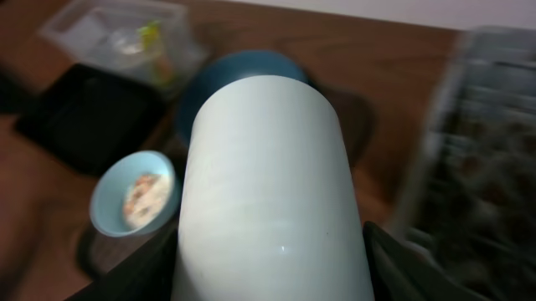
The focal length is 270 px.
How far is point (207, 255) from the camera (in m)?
0.072
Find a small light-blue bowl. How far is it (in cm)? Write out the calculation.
Pixel: (144, 162)
Edges: (90, 212), (176, 179)
Span in the image = sqrt((176 - 90)^2 + (212 - 179)^2) = 92 px
True span ≈ 12.5 cm
Distance from the camera = focal length * true span / span in the image = 270 * 12.5 / 92 = 36.7 cm
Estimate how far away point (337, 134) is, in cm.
10.3
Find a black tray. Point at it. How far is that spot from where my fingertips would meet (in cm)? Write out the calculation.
Where the fingertips would meet: pixel (264, 249), depth ≈ 9.5 cm
Black tray: pixel (92, 121), depth ≈ 53.1 cm
Forward = object depth - fingertip depth = 53.1 - 9.5 = 43.6 cm
Right of the fingertips ≈ -34.0 cm
Down from the fingertips ≈ -8.9 cm
Straight-line distance = sqrt(forward^2 + right^2 + down^2) = sqrt(43.6^2 + (-34.0)^2 + (-8.9)^2) = 56.0 cm
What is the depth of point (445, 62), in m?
0.416
